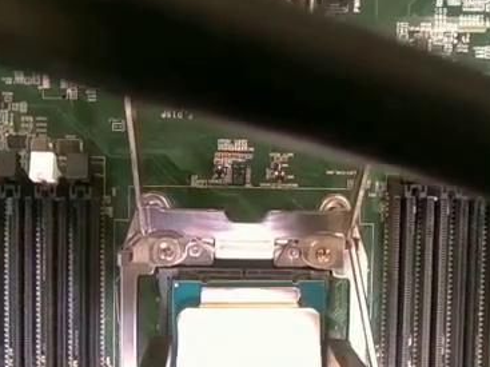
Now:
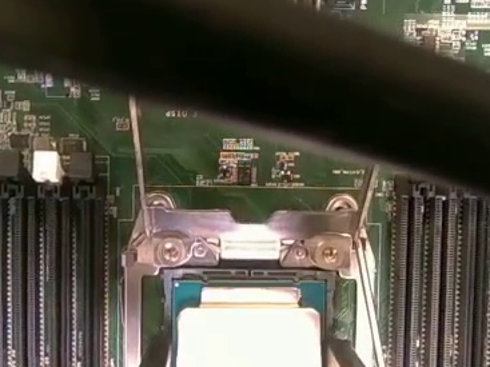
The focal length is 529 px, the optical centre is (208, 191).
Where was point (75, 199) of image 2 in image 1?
[71, 199]
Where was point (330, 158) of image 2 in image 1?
[325, 159]
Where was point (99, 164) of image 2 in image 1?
[95, 165]
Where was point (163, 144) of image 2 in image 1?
[158, 145]
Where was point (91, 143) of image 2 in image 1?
[87, 144]
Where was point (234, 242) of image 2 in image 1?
[228, 241]
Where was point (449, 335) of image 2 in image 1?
[441, 334]
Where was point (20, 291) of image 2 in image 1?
[17, 290]
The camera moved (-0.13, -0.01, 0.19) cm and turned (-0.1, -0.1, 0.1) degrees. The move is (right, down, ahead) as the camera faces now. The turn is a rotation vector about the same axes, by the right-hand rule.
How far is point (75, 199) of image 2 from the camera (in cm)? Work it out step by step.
Match in image 1: (71, 199)
Lens distortion: small
Corrected for the turn = (71, 199) rotated by (0.1, 0.1, -0.1) degrees = (72, 198)
Disparity in x = 72 - 75 = -3 px, too small to triangulate
Estimated depth ≈ 15.7 cm
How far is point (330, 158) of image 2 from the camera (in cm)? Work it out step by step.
Match in image 1: (325, 159)
Lens distortion: small
Corrected for the turn = (325, 159) rotated by (0.1, 0.1, -0.1) degrees = (326, 158)
Disparity in x = 326 - 330 = -4 px, too small to triangulate
Estimated depth ≈ 15.9 cm
